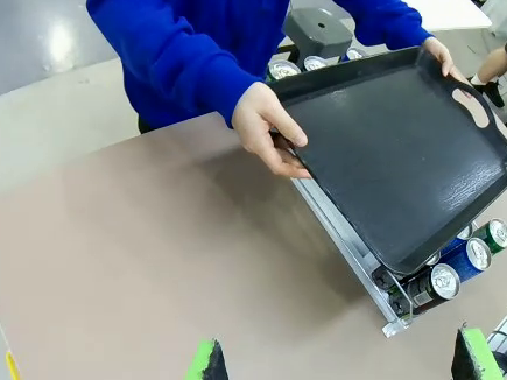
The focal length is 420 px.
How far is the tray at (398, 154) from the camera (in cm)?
60.0
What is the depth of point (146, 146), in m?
0.612
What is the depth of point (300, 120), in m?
0.545
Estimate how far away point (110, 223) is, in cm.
54.3
